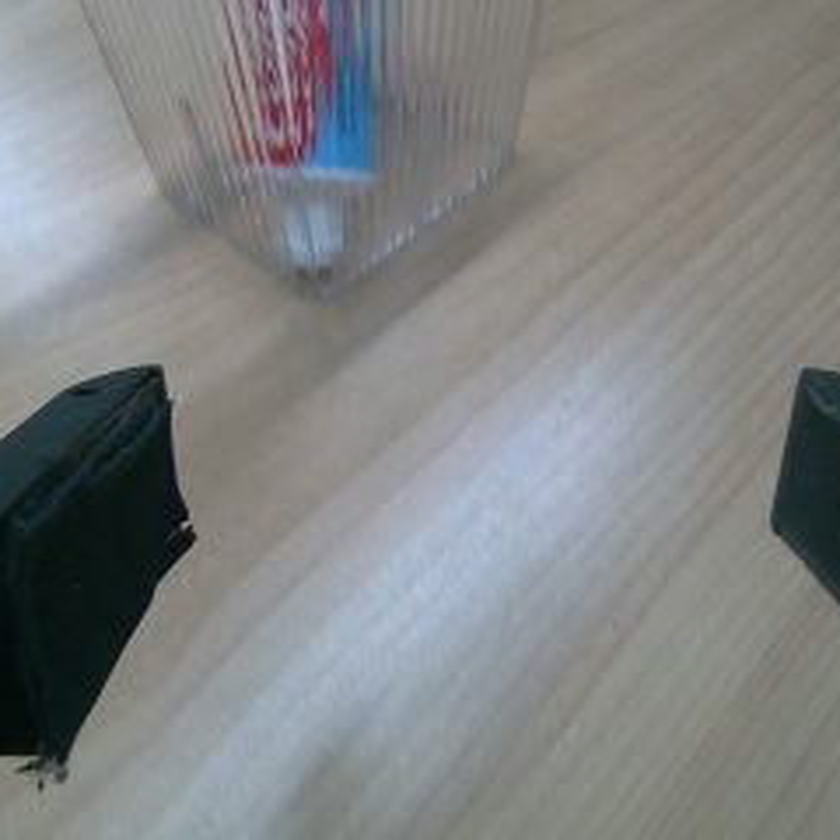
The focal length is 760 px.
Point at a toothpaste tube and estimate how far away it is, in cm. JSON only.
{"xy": [309, 75], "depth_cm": 17.4}
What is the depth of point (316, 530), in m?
0.186
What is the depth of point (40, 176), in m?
0.259
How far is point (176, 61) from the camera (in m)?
0.187
